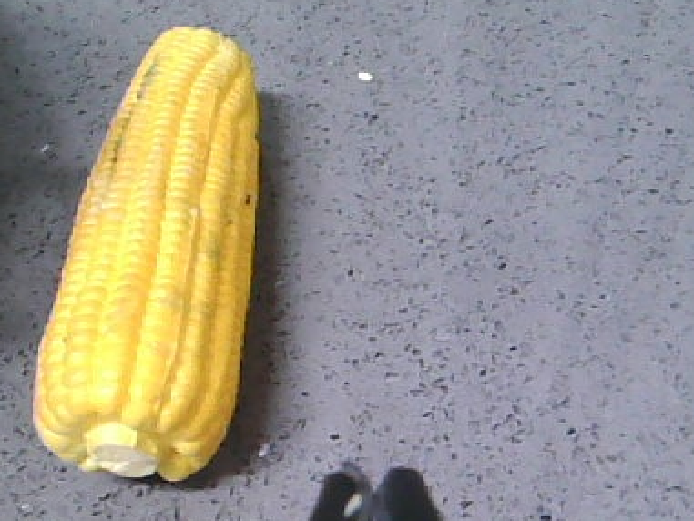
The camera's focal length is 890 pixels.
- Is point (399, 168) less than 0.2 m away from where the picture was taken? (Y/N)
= N
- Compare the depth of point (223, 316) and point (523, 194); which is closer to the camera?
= point (223, 316)
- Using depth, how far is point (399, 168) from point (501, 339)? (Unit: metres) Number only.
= 0.079
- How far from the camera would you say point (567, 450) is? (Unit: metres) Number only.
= 0.240
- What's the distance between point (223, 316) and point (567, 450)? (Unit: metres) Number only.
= 0.100
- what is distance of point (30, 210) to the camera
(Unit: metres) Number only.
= 0.311
